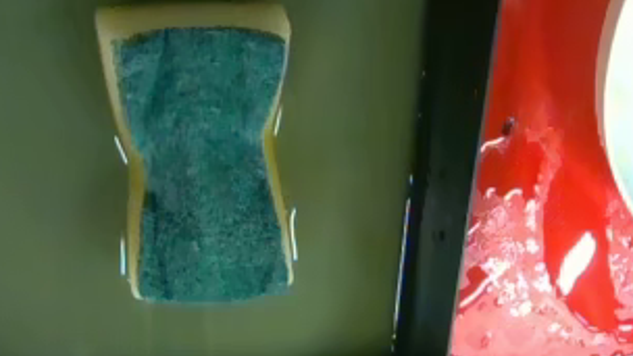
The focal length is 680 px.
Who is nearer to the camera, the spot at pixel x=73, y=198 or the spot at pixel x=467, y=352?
the spot at pixel x=73, y=198
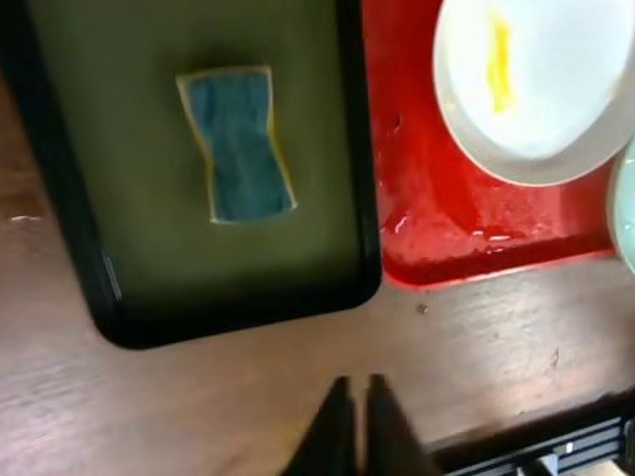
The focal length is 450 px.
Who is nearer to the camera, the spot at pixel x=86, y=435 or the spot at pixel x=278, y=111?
the spot at pixel x=278, y=111
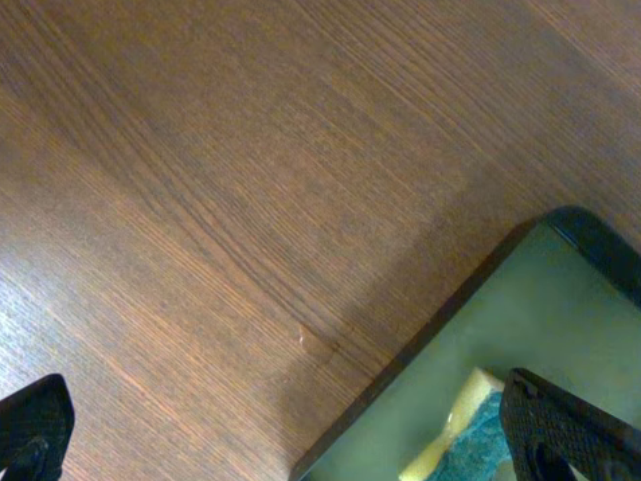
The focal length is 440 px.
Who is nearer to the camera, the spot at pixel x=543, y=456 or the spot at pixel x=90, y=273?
the spot at pixel x=543, y=456
